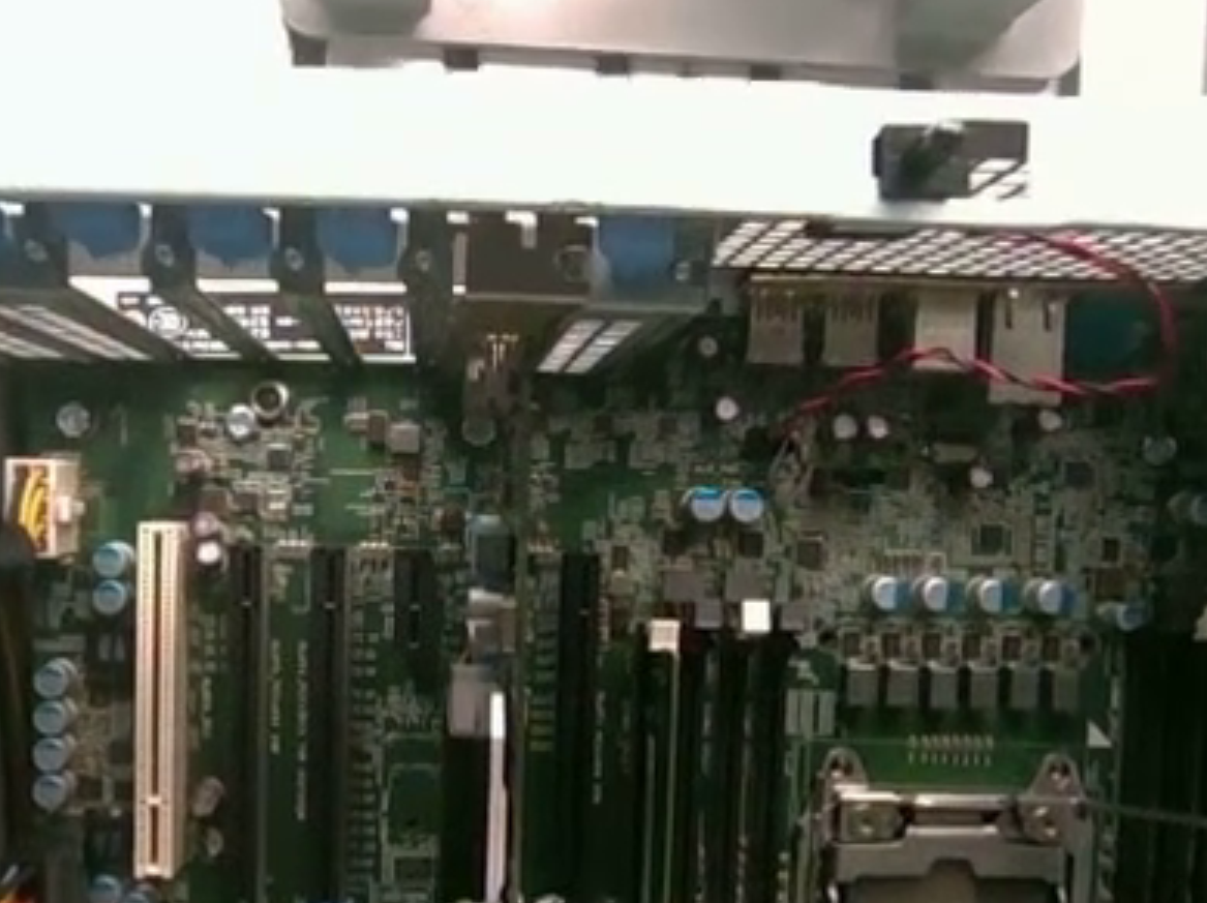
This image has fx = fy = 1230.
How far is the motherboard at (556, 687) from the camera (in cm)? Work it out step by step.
True size ≈ 27.2 cm
Opposite edges: (40, 666), (1128, 711)
Apparent size = sqrt((1128 - 40)^2 + (711 - 666)^2) = 1089 px
Depth = focal length * true size / apparent size = 1230 * 27.2 / 1089 = 30.7 cm
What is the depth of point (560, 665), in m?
0.303
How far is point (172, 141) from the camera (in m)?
0.151
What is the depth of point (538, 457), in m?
0.303
